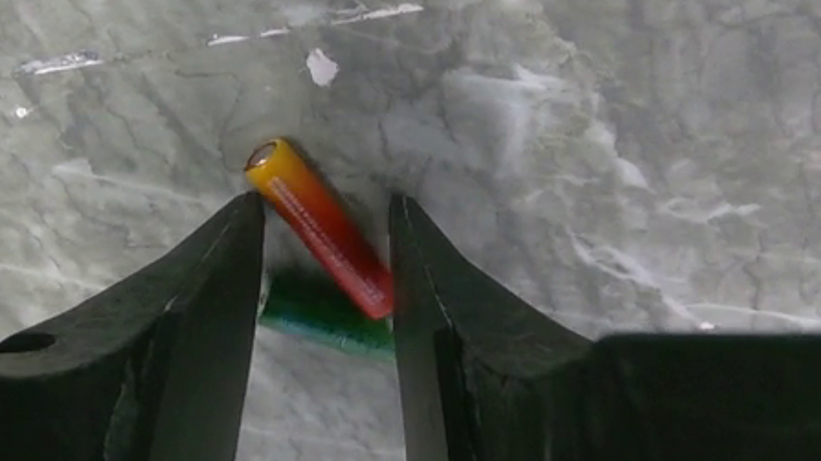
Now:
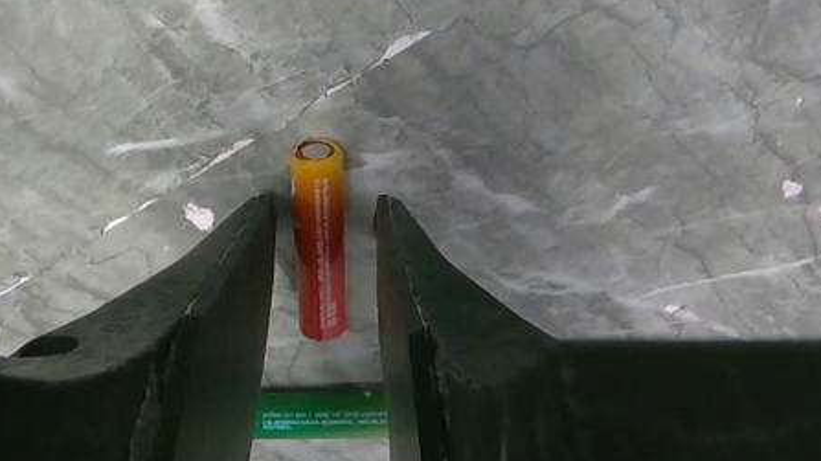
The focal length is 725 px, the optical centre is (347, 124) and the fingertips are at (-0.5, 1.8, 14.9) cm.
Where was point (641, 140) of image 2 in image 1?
[773, 157]
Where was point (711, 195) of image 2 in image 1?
[800, 233]
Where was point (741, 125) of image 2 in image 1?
out of view
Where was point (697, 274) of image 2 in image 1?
[746, 302]
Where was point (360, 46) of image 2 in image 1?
out of view
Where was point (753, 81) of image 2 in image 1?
out of view
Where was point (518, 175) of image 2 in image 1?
[649, 147]
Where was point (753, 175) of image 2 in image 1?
out of view
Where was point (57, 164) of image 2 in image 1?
out of view
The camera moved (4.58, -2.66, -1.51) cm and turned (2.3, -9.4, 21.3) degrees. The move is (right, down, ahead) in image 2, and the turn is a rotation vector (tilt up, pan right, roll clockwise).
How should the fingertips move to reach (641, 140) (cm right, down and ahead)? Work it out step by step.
Same point in image 1: (773, 157)
Lens distortion: small
Without the rotation = (773, 157) rotated by (-2.3, 9.4, -21.3) degrees = (934, -8)
Shift in x = 934 − 641 = 293 px
Pixels from centre = 934 − 347 = 587 px
Depth = (focal length × move right − pixels from centre × move ahead) / shift = (725 × 4.58 − 587 × (-1.51)) / 293 = (3320.5 − (-886.37)) / 293 = 4206.87 / 293 = 14.4 cm
Right of the camera = (x − centre x) × depth / focal length = (641 − 347) × 14.4 / 725 = 5.8 cm
Down from the camera = (y − centre y) × depth / focal length = (140 − 124) × 14.4 / 725 = 0.3 cm
From the fingertips = (right, down, depth) − fingertips = (5.8, 0.3, 14.4) − (-0.5, 1.8, 14.9) = (6.3, -1.5, -0.5) cm
Between the fingers? no
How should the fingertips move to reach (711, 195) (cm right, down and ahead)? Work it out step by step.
Same point in image 1: (800, 233)
Lens distortion: small
Without the rotation = (800, 233) rotated by (-2.3, 9.4, -21.3) degrees = (1001, 59)
Shift in x = 1001 − 711 = 290 px
Pixels from centre = 1001 − 347 = 654 px
Depth = (focal length × move right − pixels from centre × move ahead) / shift = (725 × 4.58 − 654 × (-1.51)) / 290 = (3320.5 − (-987.54)) / 290 = 4308.04 / 290 = 14.9 cm
Right of the camera = (x − centre x) × depth / focal length = (711 − 347) × 14.9 / 725 = 7.5 cm
Down from the camera = (y − centre y) × depth / focal length = (195 − 124) × 14.9 / 725 = 1.5 cm
From the fingertips = (right, down, depth) − fingertips = (7.5, 1.5, 14.9) − (-0.5, 1.8, 14.9) = (8.0, -0.3, 0.0) cm
Between the fingers? no
